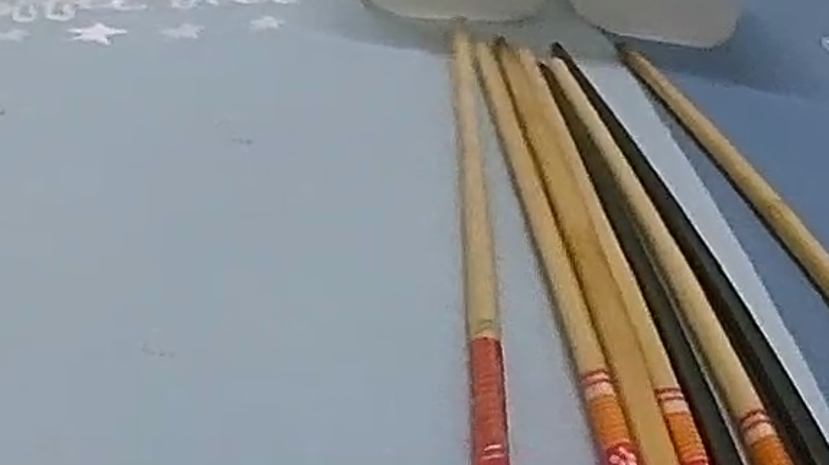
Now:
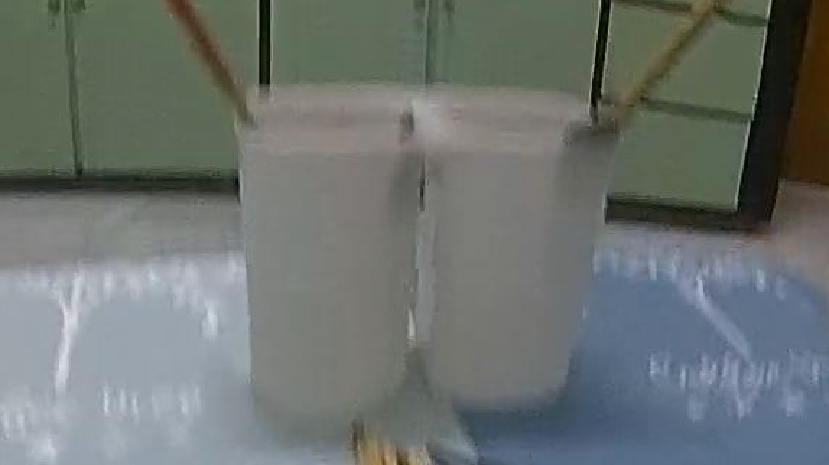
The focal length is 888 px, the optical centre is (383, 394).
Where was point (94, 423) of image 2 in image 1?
[160, 13]
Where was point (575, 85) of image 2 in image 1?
out of view
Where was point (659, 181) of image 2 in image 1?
out of view
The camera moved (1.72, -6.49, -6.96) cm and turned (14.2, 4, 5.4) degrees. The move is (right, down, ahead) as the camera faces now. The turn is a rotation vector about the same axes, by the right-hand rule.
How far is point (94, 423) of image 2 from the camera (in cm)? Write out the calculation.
Same point in image 1: (160, 13)
Lens distortion: too large to triangulate
Depth by eye ≈ 36.5 cm
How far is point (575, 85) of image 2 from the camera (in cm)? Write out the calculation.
Same point in image 1: out of view, so can't triangulate
Depth by eye ≈ 185.2 cm
